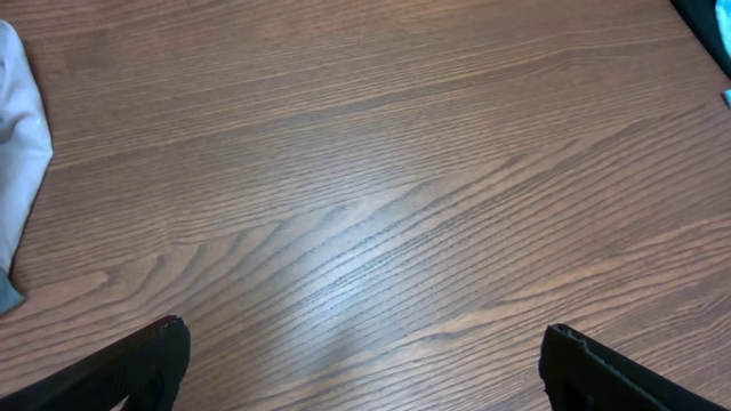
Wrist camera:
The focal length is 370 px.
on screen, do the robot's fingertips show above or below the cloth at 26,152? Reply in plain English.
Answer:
The robot's fingertips appear below the cloth at 26,152 in the photo.
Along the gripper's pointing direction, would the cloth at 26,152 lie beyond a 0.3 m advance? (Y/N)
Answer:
N
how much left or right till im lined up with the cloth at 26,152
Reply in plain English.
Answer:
For the cloth at 26,152: 0.253 m left.
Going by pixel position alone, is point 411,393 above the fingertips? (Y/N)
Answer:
N.
